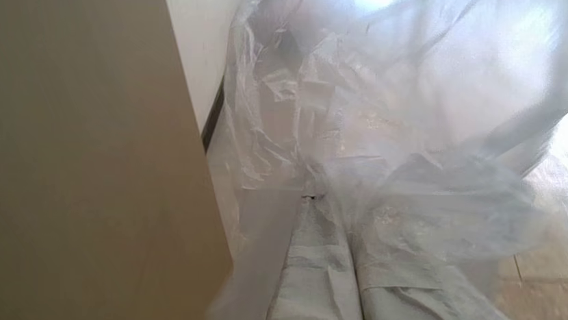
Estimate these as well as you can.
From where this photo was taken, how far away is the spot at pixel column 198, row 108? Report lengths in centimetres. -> 119.2 cm.
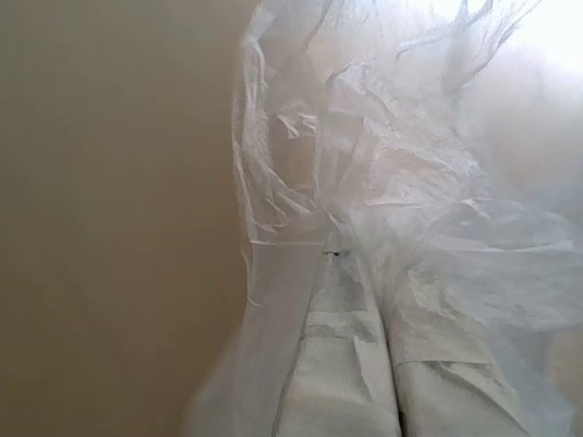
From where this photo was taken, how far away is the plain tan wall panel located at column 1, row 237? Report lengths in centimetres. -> 21.3 cm.
